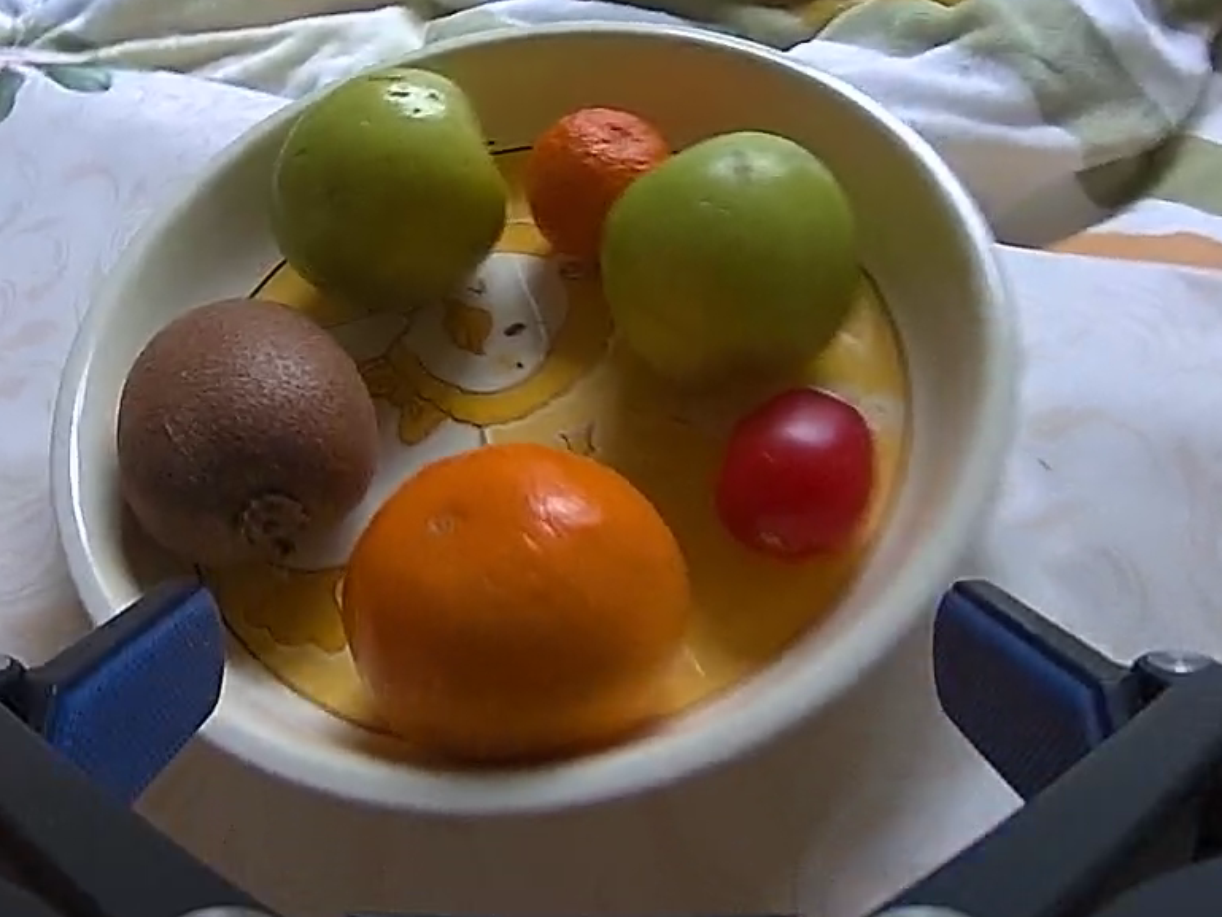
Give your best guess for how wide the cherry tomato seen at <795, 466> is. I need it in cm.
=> 2.7 cm, roughly.
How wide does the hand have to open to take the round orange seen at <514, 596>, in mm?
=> Maybe 56 mm.
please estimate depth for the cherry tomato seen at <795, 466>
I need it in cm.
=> Depth: 20.6 cm.
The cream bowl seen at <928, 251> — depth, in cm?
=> 23.4 cm.
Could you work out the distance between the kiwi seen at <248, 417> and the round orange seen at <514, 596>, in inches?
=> Close to 2.6 in.
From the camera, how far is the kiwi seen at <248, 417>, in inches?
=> 8.4 in or so.
